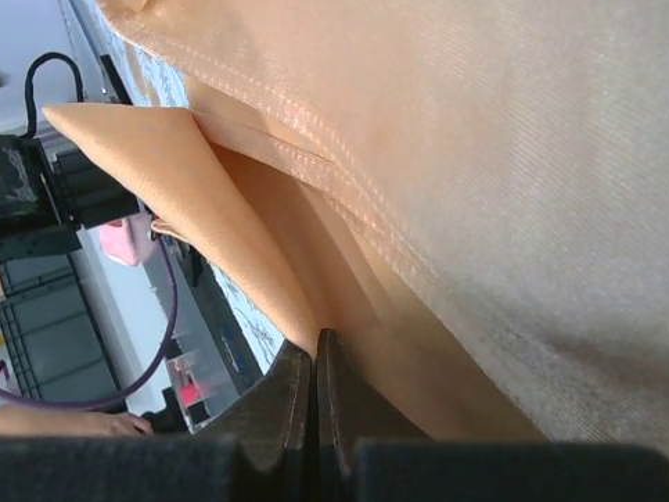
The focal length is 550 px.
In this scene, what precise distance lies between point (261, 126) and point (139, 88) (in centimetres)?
24.0

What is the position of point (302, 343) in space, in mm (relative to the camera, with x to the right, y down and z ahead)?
(-7, 22, 127)

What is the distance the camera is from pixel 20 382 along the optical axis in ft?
6.996

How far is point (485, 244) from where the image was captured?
0.094 metres

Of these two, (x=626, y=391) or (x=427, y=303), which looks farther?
(x=427, y=303)

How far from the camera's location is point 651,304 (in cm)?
6.9

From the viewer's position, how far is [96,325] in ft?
7.580

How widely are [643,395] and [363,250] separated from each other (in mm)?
72

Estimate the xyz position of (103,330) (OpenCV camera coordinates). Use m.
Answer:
(-1.002, 0.345, 2.314)

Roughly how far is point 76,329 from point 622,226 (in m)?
2.501

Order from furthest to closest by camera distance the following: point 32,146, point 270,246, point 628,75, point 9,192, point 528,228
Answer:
point 32,146
point 9,192
point 270,246
point 528,228
point 628,75

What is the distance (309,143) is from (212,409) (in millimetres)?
655

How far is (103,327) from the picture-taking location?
2.318 m

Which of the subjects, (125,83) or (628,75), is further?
(125,83)

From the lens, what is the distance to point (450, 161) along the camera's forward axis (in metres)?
0.096

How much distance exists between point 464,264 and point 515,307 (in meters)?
0.013

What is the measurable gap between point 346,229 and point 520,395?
0.059 meters

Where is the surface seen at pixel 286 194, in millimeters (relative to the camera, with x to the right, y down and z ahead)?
(-14, -15, 152)

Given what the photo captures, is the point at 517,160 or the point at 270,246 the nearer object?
the point at 517,160

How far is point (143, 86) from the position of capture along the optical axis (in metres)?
0.339

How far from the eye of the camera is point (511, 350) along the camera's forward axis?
0.097 m

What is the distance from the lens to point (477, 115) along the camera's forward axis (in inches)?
3.44

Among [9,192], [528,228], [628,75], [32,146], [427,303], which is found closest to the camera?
[628,75]
